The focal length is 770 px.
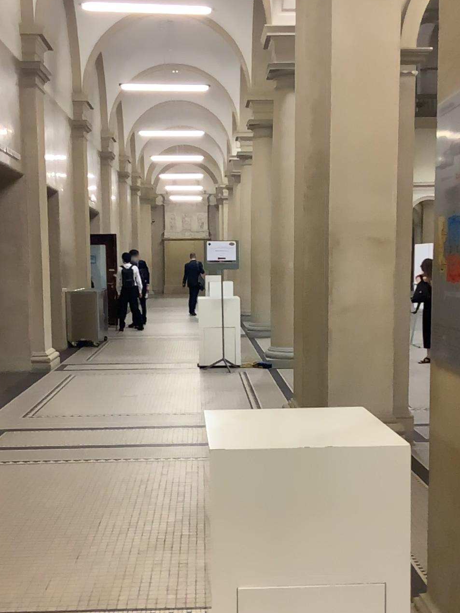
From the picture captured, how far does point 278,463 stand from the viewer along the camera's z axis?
7.35ft

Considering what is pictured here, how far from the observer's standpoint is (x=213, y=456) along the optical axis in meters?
2.29

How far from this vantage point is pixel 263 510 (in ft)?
7.35

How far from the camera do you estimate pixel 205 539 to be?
91.7 inches

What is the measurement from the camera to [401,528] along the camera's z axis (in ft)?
7.46

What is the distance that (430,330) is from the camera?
2.67 metres

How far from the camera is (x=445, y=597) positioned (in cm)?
259

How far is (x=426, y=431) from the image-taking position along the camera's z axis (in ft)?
8.99

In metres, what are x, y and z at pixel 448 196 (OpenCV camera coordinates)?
(0.72, -0.36, 2.54)

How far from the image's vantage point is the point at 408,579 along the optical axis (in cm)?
246

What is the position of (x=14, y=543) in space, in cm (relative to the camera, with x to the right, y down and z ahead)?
(-116, 127, 407)
